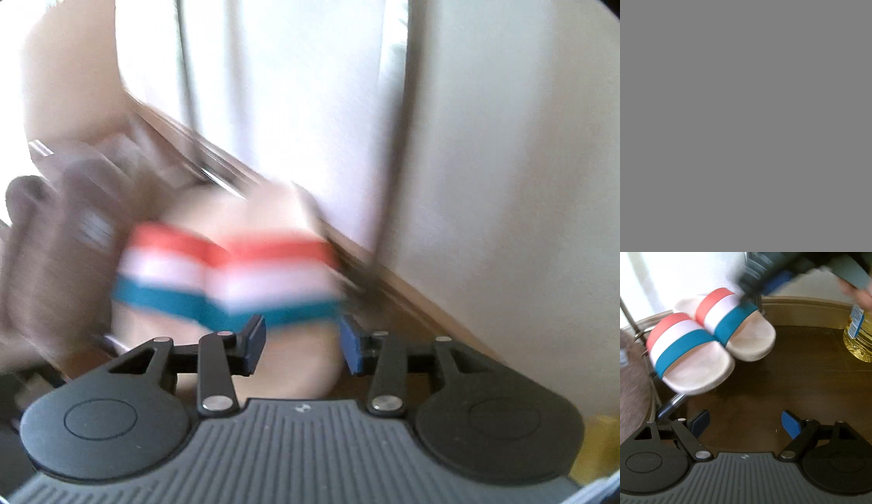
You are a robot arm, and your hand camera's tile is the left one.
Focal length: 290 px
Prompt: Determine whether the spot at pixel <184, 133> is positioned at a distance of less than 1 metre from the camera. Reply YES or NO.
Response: YES.

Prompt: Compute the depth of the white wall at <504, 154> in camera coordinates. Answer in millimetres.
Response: 126

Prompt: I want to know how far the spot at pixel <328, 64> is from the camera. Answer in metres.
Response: 0.195

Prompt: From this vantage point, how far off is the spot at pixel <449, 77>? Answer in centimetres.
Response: 12.9

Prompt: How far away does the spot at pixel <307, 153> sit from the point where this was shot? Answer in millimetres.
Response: 271

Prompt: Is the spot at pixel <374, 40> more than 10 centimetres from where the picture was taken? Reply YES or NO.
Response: YES.

